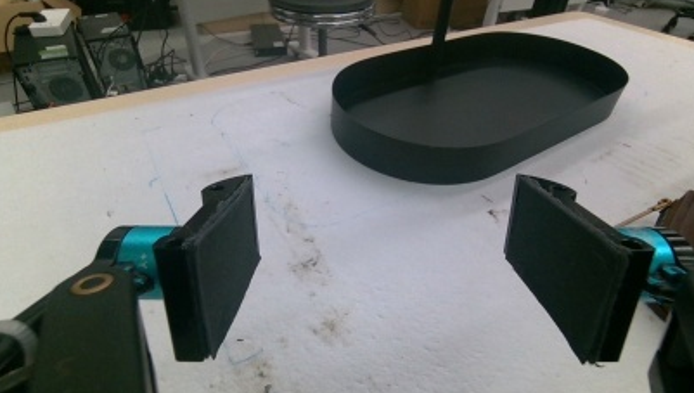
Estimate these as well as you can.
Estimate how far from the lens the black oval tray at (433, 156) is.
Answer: It's about 23.9 cm away.
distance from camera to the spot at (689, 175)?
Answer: The depth is 27.2 cm.
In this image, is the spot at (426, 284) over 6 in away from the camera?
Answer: Yes
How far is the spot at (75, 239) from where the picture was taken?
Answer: I'd say 20.9 cm.
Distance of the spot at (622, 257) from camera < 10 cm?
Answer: Yes
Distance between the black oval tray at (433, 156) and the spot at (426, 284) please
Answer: Straight line: 8.6 cm.
